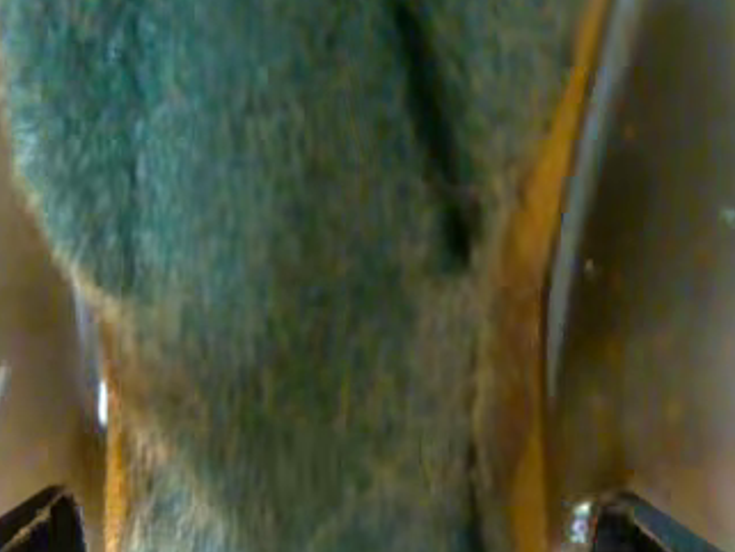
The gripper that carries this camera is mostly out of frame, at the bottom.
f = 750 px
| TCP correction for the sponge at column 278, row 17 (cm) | left by 0.5, up by 6.3 |
